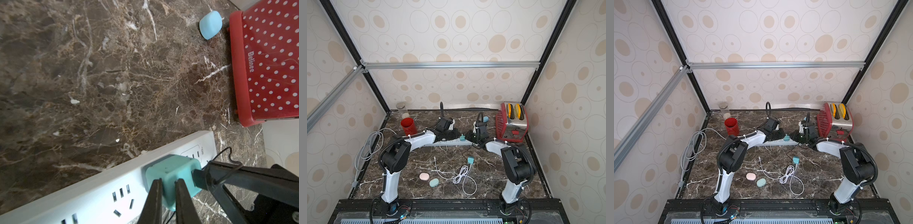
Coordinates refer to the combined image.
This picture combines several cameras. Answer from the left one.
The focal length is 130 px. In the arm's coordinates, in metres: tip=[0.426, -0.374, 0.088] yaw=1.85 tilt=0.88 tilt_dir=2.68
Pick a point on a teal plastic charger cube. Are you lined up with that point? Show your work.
Teal plastic charger cube: pixel (170, 173)
Going straight down, the gripper lands at: (165, 184)
Error right in the image: about 0.006 m
Error up in the image: about 0.007 m
Image right, in the arm's axes = (cos(yaw), sin(yaw)) = (cos(1.85), sin(1.85)) = (-0.276, 0.961)
Image up, in the arm's axes = (-sin(yaw), cos(yaw)) = (-0.961, -0.276)
Move = error right * image right + error up * image up = 0.006 * (-0.276, 0.961) + 0.007 * (-0.961, -0.276) = (-0.008, 0.004) m
Target = tip + move = (0.426, -0.374) + (-0.008, 0.004) = (0.418, -0.370) m
Distance to move = sqrt((-0.008)^2 + 0.004^2) = 0.009 m
Lined up (within 0.02 m)? 0.009 < 0.02, so yes
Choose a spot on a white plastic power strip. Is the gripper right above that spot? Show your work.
White plastic power strip: pixel (97, 189)
Going straight down, the gripper lands at: (165, 184)
Error right in the image: about -0.038 m
Error up in the image: about -0.007 m
Image right, in the arm's axes = (cos(yaw), sin(yaw)) = (cos(1.85), sin(1.85)) = (-0.276, 0.961)
Image up, in the arm's axes = (-sin(yaw), cos(yaw)) = (-0.961, -0.276)
Move = error right * image right + error up * image up = -0.038 * (-0.276, 0.961) + (-0.007) * (-0.961, -0.276) = (0.017, -0.035) m
Target = tip + move = (0.426, -0.374) + (0.017, -0.035) = (0.443, -0.409) m
Distance to move = sqrt(0.017^2 + (-0.035)^2) = 0.039 m
Lined up (within 0.02 m)? 0.039 >= 0.02, so no
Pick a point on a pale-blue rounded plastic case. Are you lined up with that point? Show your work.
Pale-blue rounded plastic case: pixel (211, 24)
Going straight down, the gripper lands at: (165, 184)
Error right in the image: about 0.146 m
Error up in the image: about 0.233 m
Image right, in the arm's axes = (cos(yaw), sin(yaw)) = (cos(1.85), sin(1.85)) = (-0.276, 0.961)
Image up, in the arm's axes = (-sin(yaw), cos(yaw)) = (-0.961, -0.276)
Move = error right * image right + error up * image up = 0.146 * (-0.276, 0.961) + 0.233 * (-0.961, -0.276) = (-0.264, 0.076) m
Target = tip + move = (0.426, -0.374) + (-0.264, 0.076) = (0.162, -0.298) m
Distance to move = sqrt((-0.264)^2 + 0.076^2) = 0.275 m
Lined up (within 0.02 m)? 0.275 >= 0.02, so no
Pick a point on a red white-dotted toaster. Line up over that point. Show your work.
Red white-dotted toaster: pixel (282, 59)
Going straight down, the gripper lands at: (165, 184)
Error right in the image: about 0.261 m
Error up in the image: about 0.170 m
Image right, in the arm's axes = (cos(yaw), sin(yaw)) = (cos(1.85), sin(1.85)) = (-0.276, 0.961)
Image up, in the arm's axes = (-sin(yaw), cos(yaw)) = (-0.961, -0.276)
Move = error right * image right + error up * image up = 0.261 * (-0.276, 0.961) + 0.170 * (-0.961, -0.276) = (-0.235, 0.204) m
Target = tip + move = (0.426, -0.374) + (-0.235, 0.204) = (0.191, -0.170) m
Distance to move = sqrt((-0.235)^2 + 0.204^2) = 0.311 m
Already lined up (within 0.02 m)? 0.311 >= 0.02, so no
